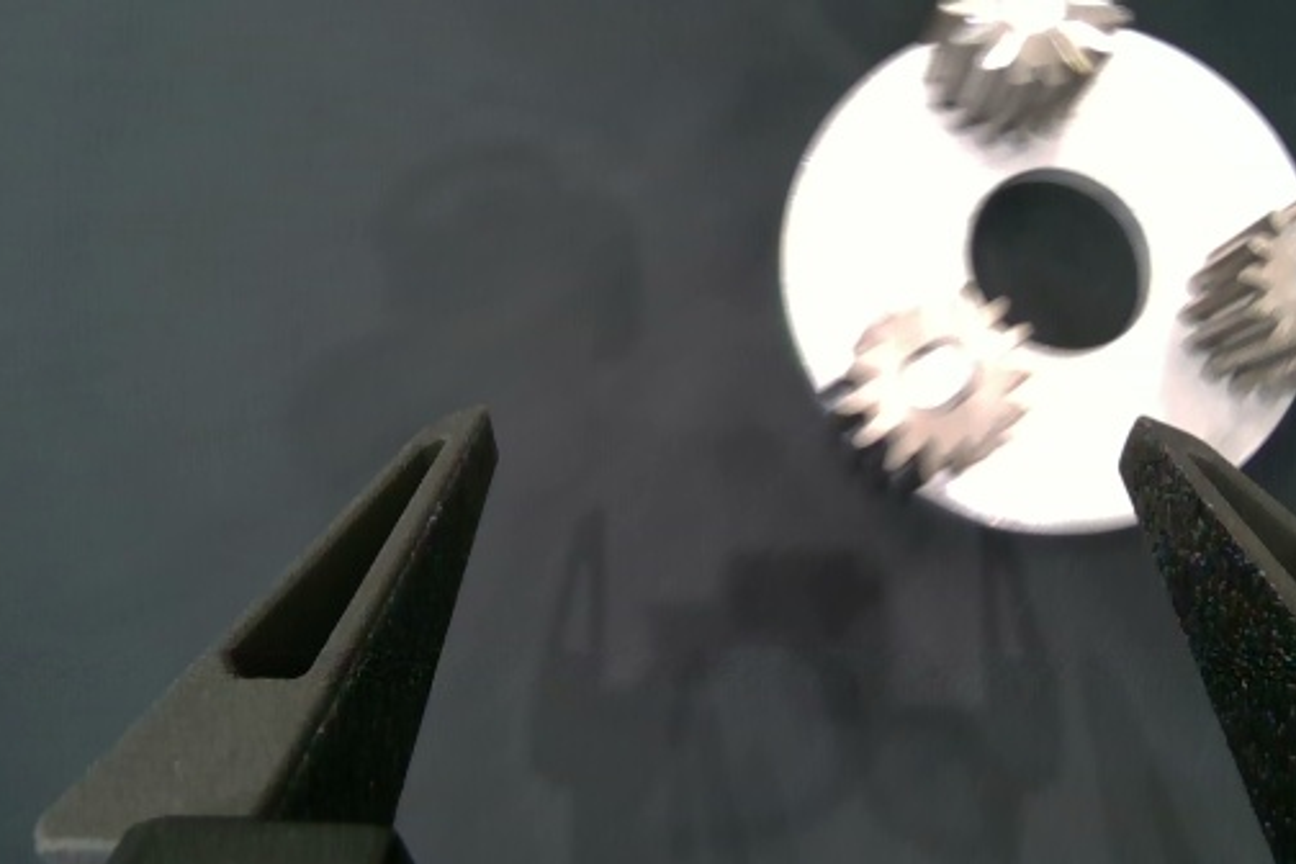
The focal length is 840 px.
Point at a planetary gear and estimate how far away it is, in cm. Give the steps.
Location: (1024, 50)
Edge pixels: (929, 66), (1099, 66)
Size in the image = 1099 − 929 = 170 px
Actual size ≈ 4.0 cm
Distance = focal length × actual size / size in the image = 840 × 4.0 / 170 = 19.8 cm
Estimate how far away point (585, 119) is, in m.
0.228
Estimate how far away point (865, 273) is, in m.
0.214
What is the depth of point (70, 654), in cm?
20.7
